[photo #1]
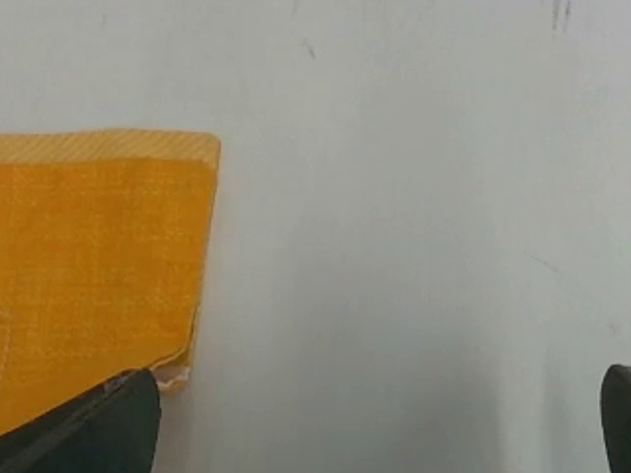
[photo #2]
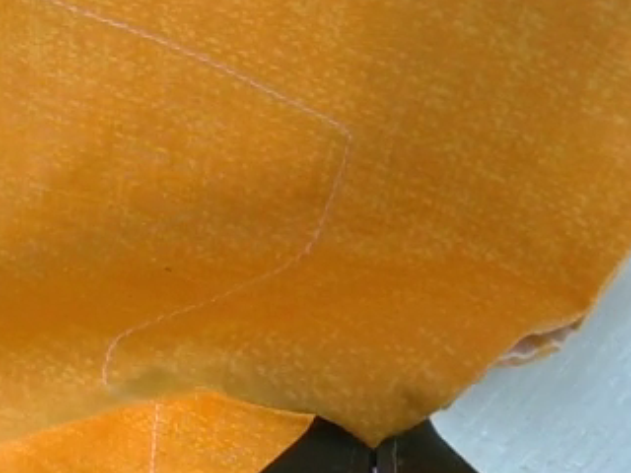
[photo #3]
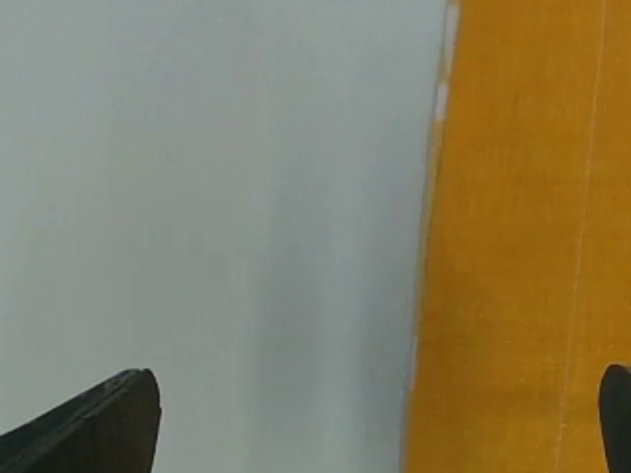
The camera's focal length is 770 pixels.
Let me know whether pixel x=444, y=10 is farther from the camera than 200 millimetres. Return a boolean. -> True
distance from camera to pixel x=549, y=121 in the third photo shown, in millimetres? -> Approximately 248 millimetres
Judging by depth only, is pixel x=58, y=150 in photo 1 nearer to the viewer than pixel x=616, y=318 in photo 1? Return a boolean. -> False
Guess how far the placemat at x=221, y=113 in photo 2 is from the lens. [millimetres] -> Approximately 132 millimetres
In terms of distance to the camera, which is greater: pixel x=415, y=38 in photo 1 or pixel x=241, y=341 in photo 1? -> Pixel x=415, y=38 in photo 1
